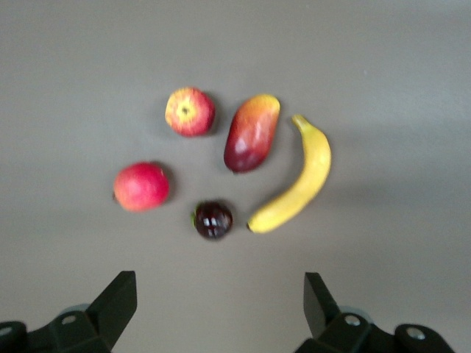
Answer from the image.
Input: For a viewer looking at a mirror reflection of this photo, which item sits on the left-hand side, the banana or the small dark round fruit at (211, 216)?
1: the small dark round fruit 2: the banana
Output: 2
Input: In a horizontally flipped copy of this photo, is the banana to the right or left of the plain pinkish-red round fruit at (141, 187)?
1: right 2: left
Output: 2
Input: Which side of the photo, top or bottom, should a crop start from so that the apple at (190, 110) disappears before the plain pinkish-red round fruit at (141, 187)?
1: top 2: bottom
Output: 1
